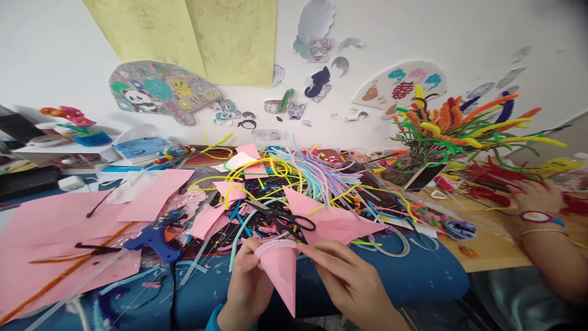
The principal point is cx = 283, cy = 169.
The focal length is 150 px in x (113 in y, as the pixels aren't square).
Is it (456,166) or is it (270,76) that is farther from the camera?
(456,166)

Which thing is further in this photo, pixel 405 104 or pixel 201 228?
pixel 405 104

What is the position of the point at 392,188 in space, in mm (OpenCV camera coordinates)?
(384, 90, 512)

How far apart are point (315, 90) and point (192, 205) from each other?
0.592m

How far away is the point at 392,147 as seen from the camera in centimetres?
73.0

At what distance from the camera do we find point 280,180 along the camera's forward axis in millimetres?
475

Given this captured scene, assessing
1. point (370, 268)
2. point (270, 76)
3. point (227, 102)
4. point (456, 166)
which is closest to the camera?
point (370, 268)

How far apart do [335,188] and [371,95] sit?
1.485 ft

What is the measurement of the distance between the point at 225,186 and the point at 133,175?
29.0 centimetres

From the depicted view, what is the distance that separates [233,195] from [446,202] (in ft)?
2.414

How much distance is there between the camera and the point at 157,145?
1.675ft

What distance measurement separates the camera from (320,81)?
46.4cm

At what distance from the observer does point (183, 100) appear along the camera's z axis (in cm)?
47.0

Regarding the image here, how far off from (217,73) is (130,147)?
0.418m

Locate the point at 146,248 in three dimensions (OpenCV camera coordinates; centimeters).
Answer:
(-27.9, 21.6, 29.7)

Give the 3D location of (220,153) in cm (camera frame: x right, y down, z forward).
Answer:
(-24.7, -8.0, 57.2)

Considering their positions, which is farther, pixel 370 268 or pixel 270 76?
pixel 270 76

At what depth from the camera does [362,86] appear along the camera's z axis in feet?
1.583

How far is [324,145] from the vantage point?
68.5cm

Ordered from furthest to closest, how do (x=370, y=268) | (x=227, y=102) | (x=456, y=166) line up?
(x=456, y=166), (x=227, y=102), (x=370, y=268)

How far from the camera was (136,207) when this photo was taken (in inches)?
13.79

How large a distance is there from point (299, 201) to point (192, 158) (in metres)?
0.468

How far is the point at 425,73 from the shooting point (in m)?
0.473
